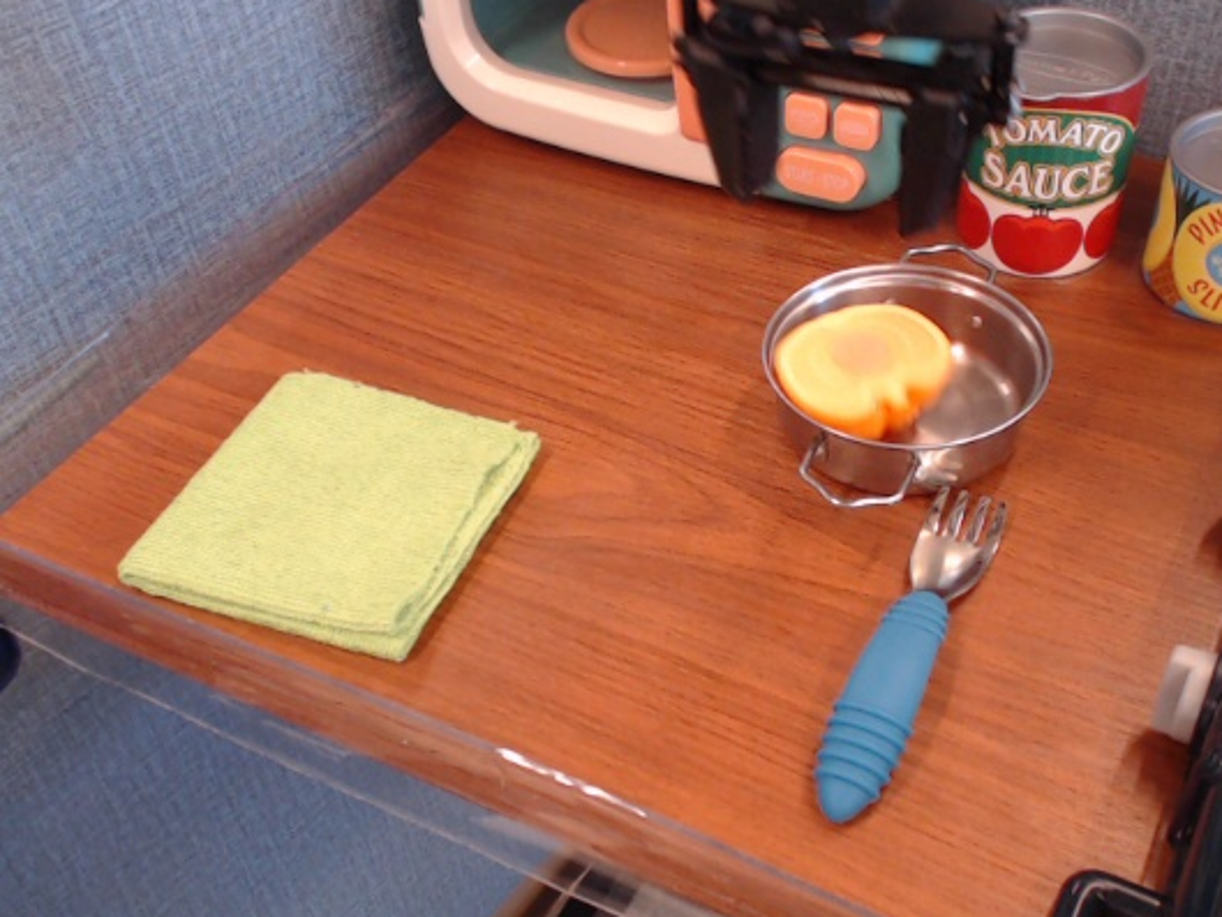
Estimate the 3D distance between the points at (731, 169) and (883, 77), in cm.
5.8
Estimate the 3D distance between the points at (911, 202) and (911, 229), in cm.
1.0
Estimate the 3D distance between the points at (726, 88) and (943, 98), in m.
0.064
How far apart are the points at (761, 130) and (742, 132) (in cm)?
1.4
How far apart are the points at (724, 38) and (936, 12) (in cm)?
6.1
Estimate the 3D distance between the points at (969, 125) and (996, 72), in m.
0.018
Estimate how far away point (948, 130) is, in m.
0.373
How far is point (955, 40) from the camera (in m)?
0.360
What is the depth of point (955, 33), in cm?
35.9
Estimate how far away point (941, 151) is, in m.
0.379
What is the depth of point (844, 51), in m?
0.390
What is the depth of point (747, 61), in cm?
39.6
